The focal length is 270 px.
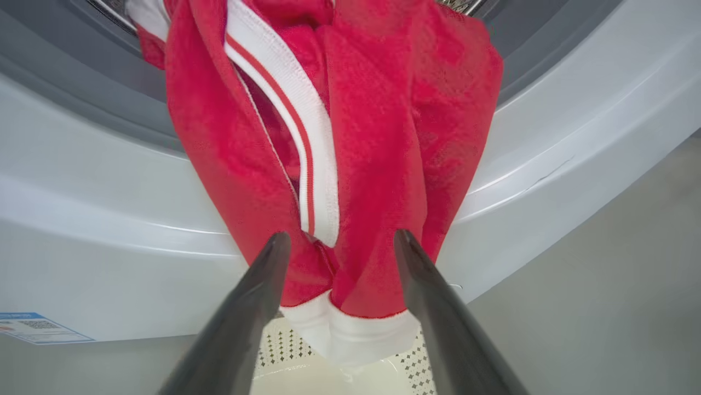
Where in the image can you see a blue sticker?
(32, 326)

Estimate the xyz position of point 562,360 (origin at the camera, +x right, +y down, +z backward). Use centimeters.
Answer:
(37.7, 26.7, -46.0)

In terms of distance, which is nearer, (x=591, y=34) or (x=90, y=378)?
(x=591, y=34)

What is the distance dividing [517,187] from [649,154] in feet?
0.263

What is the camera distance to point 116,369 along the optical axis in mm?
291

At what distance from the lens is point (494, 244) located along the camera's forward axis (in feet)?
0.797

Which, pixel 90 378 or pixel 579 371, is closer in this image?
pixel 90 378

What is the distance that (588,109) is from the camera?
16.3 centimetres

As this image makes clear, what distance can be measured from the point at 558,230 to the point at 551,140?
92 mm

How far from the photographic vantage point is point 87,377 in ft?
0.908

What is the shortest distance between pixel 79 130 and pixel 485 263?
338 mm

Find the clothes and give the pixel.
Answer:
(339, 164)

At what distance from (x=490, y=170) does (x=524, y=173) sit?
0.023 m

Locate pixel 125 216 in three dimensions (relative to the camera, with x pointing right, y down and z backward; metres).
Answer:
(-0.192, 0.005, -0.221)

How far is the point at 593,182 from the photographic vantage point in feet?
0.603

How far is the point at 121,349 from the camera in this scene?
300 millimetres

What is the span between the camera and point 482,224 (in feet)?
0.721

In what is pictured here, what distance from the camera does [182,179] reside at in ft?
0.589
